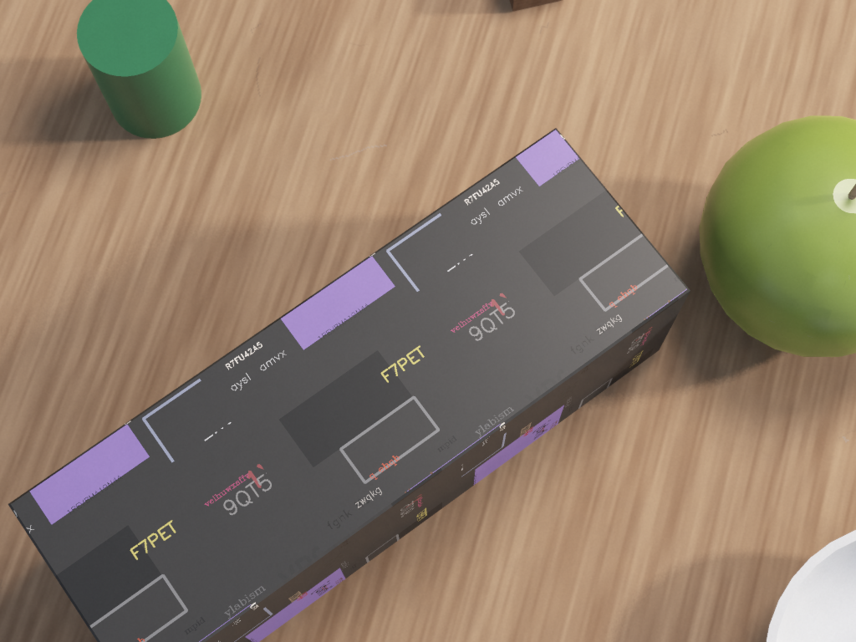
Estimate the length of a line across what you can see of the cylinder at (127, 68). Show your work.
Real size ≈ 3.3 cm
Edge pixels: (95, 80), (186, 48)
Size in the image = √((186 - 95)² + (80 - 48)²) = 96 px
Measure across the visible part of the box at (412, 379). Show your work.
Real size ≈ 20.5 cm
Edge pixels: (78, 610), (637, 226)
Size in the image = √((637 - 78)² + (610 - 226)²) = 678 px
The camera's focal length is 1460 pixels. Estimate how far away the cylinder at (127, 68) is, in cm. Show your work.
Depth = focal length × real size / size in the image = 1460 × 3.3 / 96 = 50.2 cm
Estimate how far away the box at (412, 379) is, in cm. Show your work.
Depth = focal length × real size / size in the image = 1460 × 20.5 / 678 = 44.1 cm
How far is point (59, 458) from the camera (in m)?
0.51
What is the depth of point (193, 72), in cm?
53.3
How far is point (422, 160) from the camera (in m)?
0.54
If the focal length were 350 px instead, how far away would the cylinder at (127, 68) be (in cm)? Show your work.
Depth = focal length × real size / size in the image = 350 × 3.3 / 96 = 12.0 cm
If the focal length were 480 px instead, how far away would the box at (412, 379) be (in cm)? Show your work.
Depth = focal length × real size / size in the image = 480 × 20.5 / 678 = 14.5 cm
